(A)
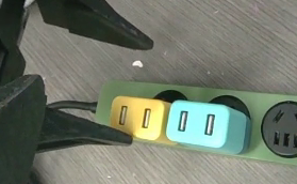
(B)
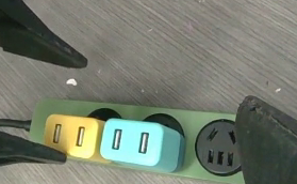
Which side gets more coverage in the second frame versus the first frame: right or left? Right.
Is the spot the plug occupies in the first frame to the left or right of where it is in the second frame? Right.
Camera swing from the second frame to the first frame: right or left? Left.
